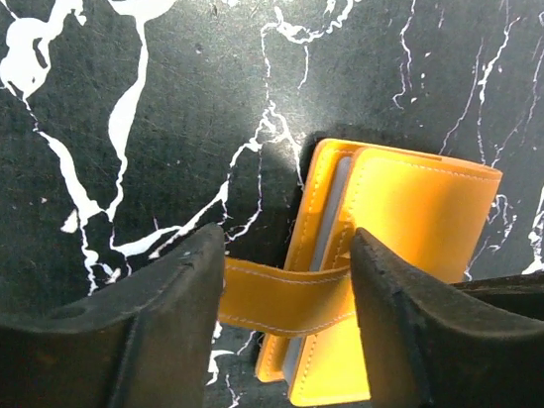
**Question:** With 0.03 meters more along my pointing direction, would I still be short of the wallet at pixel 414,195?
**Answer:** no

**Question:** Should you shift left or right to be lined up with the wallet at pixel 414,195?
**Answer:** right

